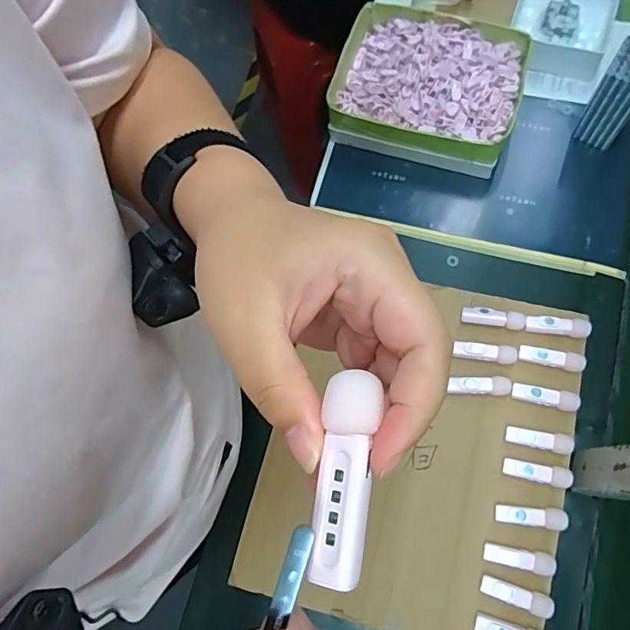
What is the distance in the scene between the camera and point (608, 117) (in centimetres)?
57.4

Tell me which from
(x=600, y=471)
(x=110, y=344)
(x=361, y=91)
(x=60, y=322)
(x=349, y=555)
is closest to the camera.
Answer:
(x=349, y=555)

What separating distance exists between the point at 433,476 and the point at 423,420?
14.48 inches

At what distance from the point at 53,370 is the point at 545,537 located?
1.418 feet

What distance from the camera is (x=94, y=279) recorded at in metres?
0.225

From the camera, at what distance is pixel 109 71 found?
0.270m

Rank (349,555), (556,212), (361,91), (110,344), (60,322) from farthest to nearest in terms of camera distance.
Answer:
(361,91), (556,212), (110,344), (60,322), (349,555)

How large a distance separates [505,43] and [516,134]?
114mm

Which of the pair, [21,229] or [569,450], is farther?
[569,450]

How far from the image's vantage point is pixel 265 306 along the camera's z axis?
0.165 metres

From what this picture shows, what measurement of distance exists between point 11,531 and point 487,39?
0.713 metres

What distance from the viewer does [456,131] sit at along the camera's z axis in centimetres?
60.4

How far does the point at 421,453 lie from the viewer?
0.487 m

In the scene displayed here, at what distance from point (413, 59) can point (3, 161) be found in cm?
56.9

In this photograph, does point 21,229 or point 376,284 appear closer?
point 376,284

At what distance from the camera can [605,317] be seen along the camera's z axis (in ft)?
1.829

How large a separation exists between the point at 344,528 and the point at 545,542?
38.3 cm

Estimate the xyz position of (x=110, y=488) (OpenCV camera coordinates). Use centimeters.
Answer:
(-10.0, 8.6, 25.0)

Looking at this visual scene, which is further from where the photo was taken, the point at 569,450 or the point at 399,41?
the point at 399,41

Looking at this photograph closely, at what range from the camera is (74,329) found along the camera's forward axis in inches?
8.64

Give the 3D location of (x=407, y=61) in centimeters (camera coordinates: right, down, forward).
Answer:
(12.2, -32.5, 63.8)

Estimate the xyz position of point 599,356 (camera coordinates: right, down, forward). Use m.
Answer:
(0.335, 0.049, 0.549)

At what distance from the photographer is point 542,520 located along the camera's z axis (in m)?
0.433
